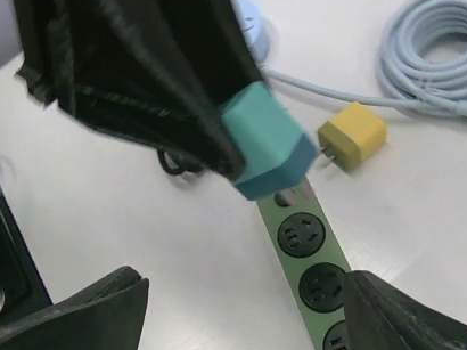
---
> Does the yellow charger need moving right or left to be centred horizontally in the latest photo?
Left
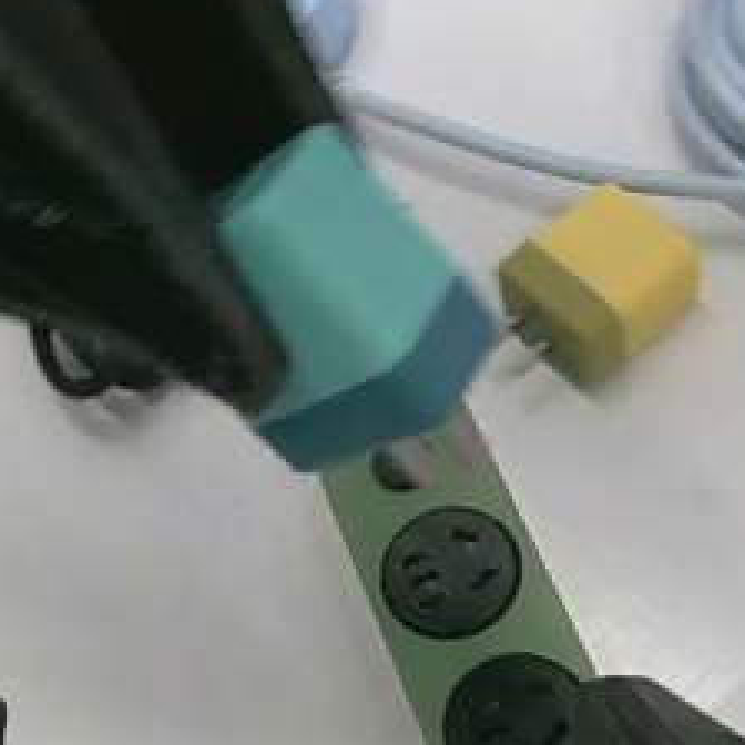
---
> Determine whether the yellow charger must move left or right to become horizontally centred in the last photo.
Left
